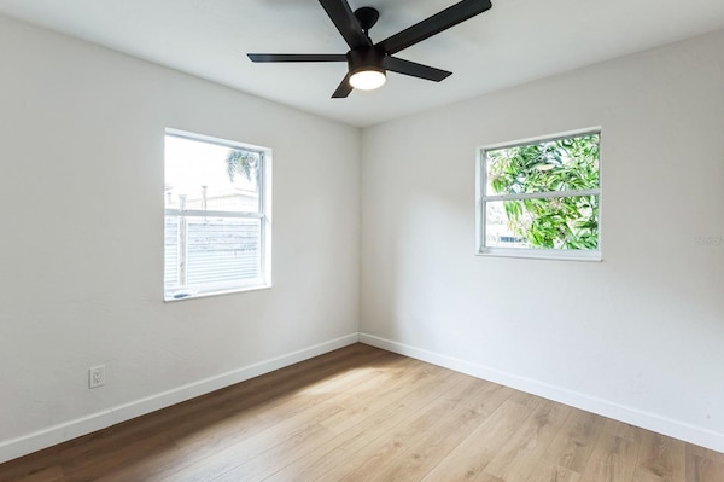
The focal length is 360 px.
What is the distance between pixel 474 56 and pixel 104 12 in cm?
225

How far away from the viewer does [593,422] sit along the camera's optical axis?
97.9 inches

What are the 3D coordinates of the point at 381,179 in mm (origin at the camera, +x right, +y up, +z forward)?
(213, 670, 3949)

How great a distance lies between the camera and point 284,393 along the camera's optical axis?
286 cm

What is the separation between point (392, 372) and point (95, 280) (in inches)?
95.2

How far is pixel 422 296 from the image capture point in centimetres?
361

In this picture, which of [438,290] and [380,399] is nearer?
[380,399]

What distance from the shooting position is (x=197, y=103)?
9.08 feet

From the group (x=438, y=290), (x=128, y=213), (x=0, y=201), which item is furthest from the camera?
(x=438, y=290)

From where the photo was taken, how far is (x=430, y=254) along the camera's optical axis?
354cm

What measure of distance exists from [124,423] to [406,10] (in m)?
3.10

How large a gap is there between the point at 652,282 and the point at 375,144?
271 cm

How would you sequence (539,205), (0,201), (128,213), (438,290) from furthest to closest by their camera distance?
(438,290) → (539,205) → (128,213) → (0,201)

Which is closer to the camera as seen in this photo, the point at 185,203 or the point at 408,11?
the point at 408,11

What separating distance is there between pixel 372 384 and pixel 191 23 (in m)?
2.85

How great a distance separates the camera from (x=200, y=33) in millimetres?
2166

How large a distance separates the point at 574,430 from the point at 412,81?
2.71 meters

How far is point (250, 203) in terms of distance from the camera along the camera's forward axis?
326 cm

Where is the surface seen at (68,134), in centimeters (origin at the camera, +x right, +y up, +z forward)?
(-180, 65, 218)

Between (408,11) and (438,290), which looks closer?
(408,11)

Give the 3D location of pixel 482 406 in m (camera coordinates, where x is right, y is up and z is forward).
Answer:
(0.88, -1.22, 2.69)

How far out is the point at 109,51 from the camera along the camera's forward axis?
2330 mm

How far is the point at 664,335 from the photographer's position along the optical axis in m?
2.37
